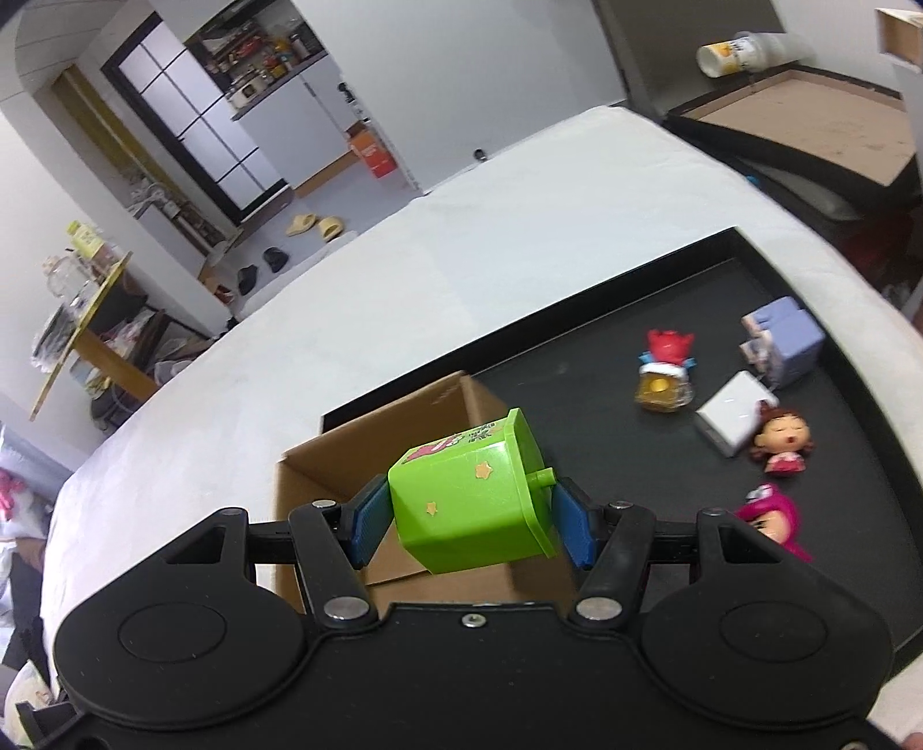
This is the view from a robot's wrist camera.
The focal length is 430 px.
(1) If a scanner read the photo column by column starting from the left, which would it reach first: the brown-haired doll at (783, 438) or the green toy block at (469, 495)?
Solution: the green toy block
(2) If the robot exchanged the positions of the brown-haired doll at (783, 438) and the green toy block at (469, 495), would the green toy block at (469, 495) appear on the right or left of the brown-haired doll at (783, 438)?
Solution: right
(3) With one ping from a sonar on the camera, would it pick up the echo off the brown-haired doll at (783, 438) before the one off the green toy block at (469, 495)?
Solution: no
